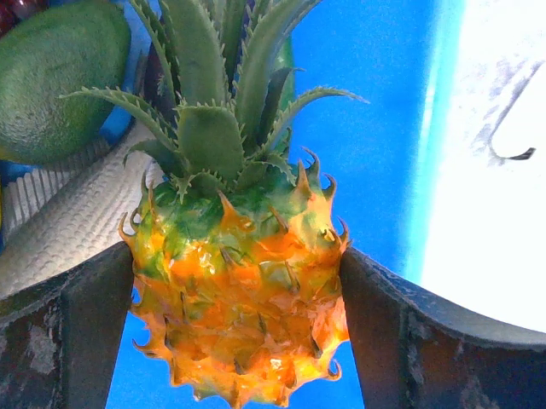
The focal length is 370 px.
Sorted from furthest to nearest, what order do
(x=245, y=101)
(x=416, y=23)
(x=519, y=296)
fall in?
(x=519, y=296) → (x=416, y=23) → (x=245, y=101)

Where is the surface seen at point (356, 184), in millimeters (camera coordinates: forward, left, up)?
(197, -44, 11)

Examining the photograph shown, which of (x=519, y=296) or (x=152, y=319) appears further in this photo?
(x=519, y=296)

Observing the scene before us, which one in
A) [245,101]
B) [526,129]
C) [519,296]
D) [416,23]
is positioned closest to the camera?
[245,101]

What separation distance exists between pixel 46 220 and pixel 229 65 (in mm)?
150

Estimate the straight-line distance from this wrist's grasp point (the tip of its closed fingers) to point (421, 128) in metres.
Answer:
0.10

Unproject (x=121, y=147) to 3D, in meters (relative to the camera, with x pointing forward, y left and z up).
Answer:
(0.216, 0.091, 0.034)

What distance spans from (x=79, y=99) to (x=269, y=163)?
103mm

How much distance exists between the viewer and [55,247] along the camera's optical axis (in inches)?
7.55

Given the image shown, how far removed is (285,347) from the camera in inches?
4.88

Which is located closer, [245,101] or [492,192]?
[245,101]

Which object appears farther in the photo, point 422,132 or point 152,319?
point 422,132

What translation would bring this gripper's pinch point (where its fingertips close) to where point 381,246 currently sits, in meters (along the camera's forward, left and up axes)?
(0.033, -0.067, -0.002)

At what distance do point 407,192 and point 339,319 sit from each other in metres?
0.07

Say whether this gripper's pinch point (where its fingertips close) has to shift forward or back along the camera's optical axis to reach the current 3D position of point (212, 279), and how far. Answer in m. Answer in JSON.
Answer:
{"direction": "back", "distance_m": 0.036}

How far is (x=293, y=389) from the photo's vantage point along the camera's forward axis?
132 mm

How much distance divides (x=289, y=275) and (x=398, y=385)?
4.3cm

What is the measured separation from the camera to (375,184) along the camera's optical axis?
18.5 centimetres

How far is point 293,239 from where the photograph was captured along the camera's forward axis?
0.12 meters

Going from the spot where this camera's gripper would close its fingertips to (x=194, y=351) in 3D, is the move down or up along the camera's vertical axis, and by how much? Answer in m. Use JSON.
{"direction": "down", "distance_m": 0.031}

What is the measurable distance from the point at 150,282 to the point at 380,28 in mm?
157

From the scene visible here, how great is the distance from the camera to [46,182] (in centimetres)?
20.2

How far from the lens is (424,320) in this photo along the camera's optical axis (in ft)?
0.26

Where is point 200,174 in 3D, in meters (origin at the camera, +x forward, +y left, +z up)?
(0.118, 0.023, 0.010)

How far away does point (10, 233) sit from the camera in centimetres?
19.4

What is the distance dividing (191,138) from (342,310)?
82 millimetres

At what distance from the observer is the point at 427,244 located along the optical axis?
0.18 metres
